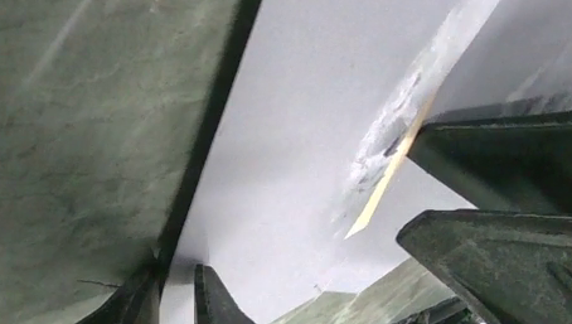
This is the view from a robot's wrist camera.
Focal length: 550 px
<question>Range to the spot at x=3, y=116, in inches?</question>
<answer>3.2 in.</answer>
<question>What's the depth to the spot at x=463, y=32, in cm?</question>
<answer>16.1 cm.</answer>
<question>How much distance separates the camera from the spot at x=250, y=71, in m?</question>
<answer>0.113 m.</answer>
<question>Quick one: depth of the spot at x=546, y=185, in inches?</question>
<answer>7.6 in.</answer>
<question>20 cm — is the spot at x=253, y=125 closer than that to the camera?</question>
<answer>Yes.</answer>
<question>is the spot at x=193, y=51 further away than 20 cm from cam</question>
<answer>No.</answer>
